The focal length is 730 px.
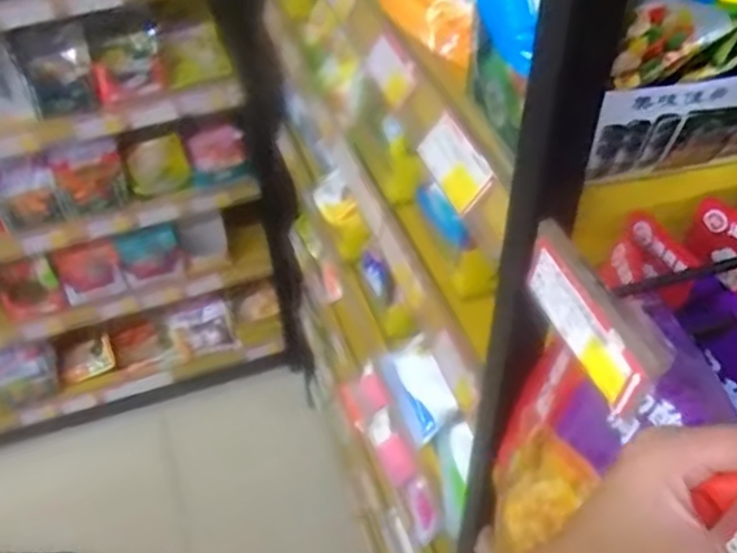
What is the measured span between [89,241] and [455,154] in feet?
3.92

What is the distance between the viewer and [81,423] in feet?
6.46

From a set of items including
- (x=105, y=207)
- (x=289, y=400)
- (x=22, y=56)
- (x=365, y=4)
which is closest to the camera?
(x=365, y=4)

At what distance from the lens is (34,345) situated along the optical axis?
1.67 meters

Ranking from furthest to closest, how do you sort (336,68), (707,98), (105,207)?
(105,207) → (336,68) → (707,98)

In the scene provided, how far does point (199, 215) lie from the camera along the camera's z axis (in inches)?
63.40

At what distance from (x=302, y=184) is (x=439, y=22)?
2.513 ft

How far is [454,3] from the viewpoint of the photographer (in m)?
0.60

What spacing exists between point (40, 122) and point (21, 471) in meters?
0.96

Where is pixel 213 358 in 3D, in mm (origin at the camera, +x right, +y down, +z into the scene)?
(-410, 219, 1916)

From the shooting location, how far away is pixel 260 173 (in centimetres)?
159.0

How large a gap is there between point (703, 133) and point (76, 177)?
1.26 meters

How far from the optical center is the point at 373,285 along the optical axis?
3.211 ft

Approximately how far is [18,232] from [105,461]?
0.70 meters

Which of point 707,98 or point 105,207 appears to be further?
point 105,207

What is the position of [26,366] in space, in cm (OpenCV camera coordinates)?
(-80.2, 21.2, 168.4)

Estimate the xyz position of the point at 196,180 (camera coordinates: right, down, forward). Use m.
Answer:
(-0.362, -0.196, 1.565)

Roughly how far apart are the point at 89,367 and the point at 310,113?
3.209ft

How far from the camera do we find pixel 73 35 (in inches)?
53.36

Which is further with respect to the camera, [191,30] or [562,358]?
[191,30]

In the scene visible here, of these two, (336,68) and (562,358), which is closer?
(562,358)

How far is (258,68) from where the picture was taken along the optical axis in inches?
54.82

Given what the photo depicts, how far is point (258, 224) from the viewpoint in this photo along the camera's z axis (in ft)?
5.84
